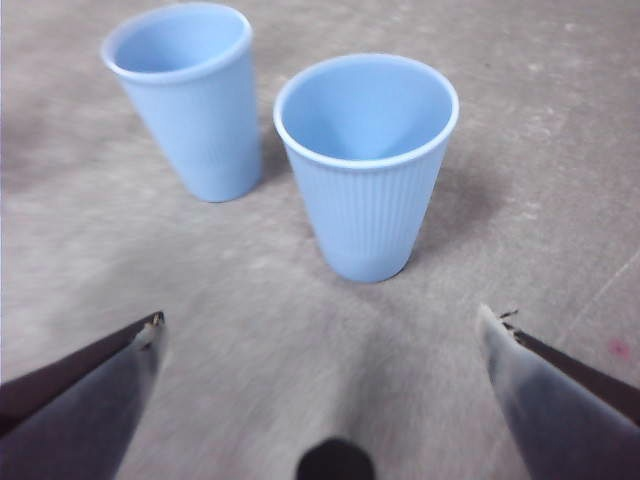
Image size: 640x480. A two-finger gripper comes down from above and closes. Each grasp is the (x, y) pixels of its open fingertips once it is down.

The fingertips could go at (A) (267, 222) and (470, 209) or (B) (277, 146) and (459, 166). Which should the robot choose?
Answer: B

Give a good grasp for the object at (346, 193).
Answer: [[277, 155], [460, 149]]

